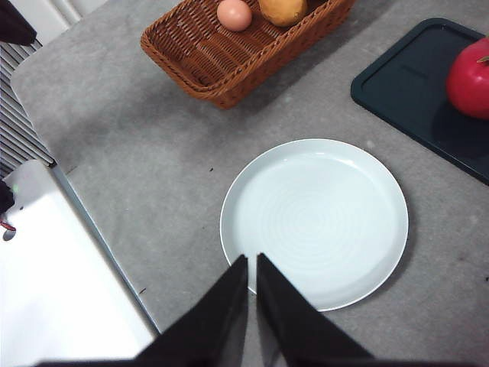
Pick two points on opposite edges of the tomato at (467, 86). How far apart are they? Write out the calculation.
Real size ≈ 6.5 cm
Edges: (467, 47), (467, 115)
Size in pixels = 115 - 47 = 68 px
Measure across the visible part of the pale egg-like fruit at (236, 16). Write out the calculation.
Real size ≈ 5.1 cm
Edges: (217, 16), (252, 16)
Size in pixels = 252 - 217 = 35 px
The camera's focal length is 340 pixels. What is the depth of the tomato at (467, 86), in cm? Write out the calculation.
Distance from the camera = focal length · real size / size in pixels = 340 · 6.5 / 68 = 32.5 cm
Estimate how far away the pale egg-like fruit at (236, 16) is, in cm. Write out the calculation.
Distance from the camera = focal length · real size / size in pixels = 340 · 5.1 / 35 = 49.5 cm
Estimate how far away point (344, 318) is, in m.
0.308
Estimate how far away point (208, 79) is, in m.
0.496
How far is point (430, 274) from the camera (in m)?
0.308
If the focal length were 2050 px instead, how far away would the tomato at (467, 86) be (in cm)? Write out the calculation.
Distance from the camera = focal length · real size / size in pixels = 2050 · 6.5 / 68 = 196.0 cm
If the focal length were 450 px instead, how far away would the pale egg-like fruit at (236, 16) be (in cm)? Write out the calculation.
Distance from the camera = focal length · real size / size in pixels = 450 · 5.1 / 35 = 65.6 cm
